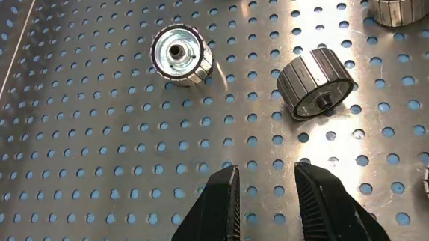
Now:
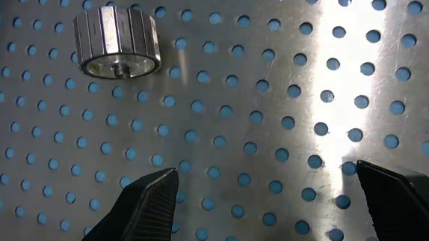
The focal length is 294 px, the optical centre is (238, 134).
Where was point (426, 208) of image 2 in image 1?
on the gripper
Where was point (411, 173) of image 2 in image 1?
on the gripper
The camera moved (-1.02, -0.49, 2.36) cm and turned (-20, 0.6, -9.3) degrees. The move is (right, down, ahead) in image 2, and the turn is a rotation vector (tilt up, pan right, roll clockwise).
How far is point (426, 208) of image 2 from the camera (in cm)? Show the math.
In image 1: it moves with the camera, so can't triangulate
Depth ~ 6.8 cm
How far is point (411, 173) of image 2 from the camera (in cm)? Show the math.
In image 1: it moves with the camera, so can't triangulate
Depth ~ 8.1 cm
